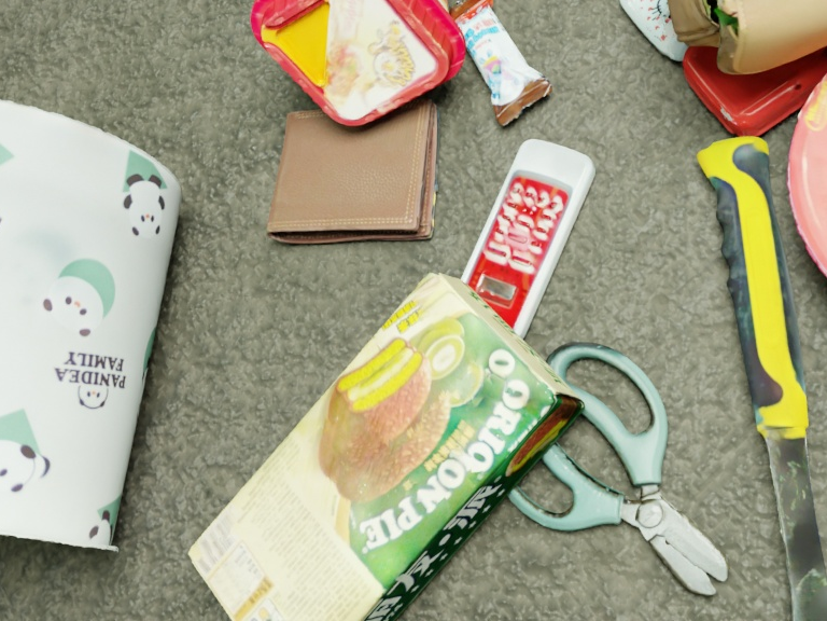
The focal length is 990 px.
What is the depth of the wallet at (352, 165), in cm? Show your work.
Opposite edges: (276, 175), (435, 175)
Actual span across the view ≈ 11.3 cm
Apparent span = 435 - 276 = 159 px
Depth = focal length · actual span / apparent span = 990 · 11.3 / 159 = 70.4 cm
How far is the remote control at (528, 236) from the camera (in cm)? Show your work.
Opposite edges: (565, 146), (493, 309)
Actual span across the view ≈ 11.7 cm
Apparent span = √((565 - 493)² + (309 - 146)²) = 178 px
Depth = focal length · actual span / apparent span = 990 · 11.7 / 178 = 65.1 cm
